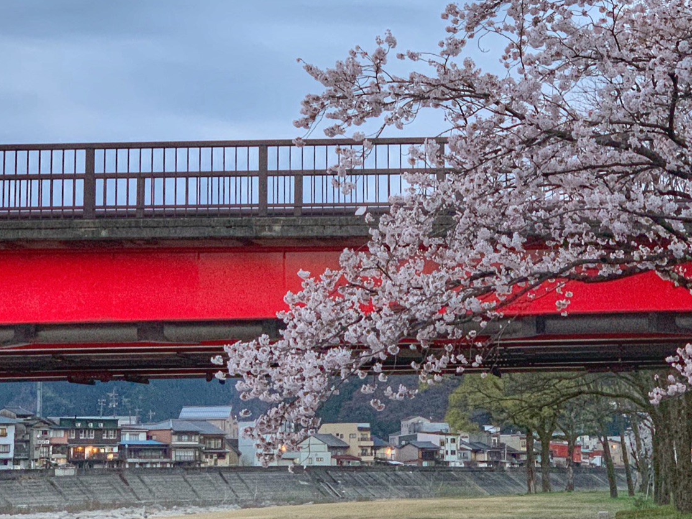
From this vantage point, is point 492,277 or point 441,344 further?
point 441,344

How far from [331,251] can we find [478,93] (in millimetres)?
9229

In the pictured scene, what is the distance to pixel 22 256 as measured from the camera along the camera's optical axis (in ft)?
73.3

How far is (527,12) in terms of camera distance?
43.4 ft

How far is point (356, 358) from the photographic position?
16.3 m

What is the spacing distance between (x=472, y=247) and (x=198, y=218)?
688 centimetres

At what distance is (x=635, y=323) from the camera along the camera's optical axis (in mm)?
21756

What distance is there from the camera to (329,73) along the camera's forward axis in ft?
44.5

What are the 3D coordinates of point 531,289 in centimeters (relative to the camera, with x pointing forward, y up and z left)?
(1449, -35, -215)

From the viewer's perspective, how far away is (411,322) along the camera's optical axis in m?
15.3

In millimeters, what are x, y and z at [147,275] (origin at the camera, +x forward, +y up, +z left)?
(22243, -270, 3472)

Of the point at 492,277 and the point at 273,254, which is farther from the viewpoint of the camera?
the point at 273,254

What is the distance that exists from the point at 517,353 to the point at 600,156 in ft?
53.3

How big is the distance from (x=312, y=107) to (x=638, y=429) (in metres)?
67.5

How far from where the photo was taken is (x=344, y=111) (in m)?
13.7

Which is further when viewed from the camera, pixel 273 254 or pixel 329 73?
pixel 273 254

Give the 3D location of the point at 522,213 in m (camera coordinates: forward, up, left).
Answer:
(14.73, 0.54, -2.08)

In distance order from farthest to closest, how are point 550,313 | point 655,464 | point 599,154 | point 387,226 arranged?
point 655,464
point 550,313
point 387,226
point 599,154

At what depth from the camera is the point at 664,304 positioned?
2151cm

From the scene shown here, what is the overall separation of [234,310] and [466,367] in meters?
7.24

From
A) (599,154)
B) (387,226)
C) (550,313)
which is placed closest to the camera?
(599,154)

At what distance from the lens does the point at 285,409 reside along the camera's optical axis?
16184 millimetres

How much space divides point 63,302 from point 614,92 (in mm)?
13348
